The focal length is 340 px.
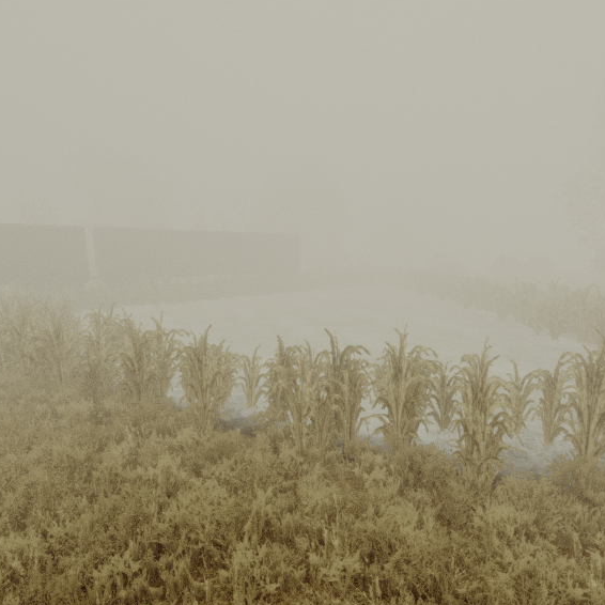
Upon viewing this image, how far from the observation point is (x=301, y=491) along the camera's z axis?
4281mm

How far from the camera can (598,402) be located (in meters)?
5.07

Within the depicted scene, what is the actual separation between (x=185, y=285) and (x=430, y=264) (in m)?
31.6

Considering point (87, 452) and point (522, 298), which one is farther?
point (522, 298)

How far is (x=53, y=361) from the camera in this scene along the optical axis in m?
7.91

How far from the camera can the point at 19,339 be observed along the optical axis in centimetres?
816

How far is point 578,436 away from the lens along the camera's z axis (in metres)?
5.21

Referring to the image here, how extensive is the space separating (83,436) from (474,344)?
43.2ft

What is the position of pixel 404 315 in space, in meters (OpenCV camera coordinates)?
(6.00, 0.81, 20.37)

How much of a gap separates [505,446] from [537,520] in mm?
831

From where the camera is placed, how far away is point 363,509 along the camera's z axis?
4137 millimetres

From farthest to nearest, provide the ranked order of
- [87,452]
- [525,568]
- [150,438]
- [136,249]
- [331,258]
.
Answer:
[331,258]
[136,249]
[150,438]
[87,452]
[525,568]

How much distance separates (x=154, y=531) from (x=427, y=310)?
809 inches

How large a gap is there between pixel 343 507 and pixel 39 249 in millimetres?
26309

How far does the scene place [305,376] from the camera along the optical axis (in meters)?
6.87

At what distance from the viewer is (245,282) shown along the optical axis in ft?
97.5

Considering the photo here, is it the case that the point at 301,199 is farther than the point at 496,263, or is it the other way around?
the point at 301,199

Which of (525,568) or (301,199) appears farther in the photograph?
(301,199)

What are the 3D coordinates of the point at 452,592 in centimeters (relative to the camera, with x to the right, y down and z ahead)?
(139, 269, 310)

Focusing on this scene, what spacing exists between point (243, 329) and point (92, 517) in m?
14.8

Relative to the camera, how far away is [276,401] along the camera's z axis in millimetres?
6653

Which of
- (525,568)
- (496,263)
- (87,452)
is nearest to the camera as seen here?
(525,568)
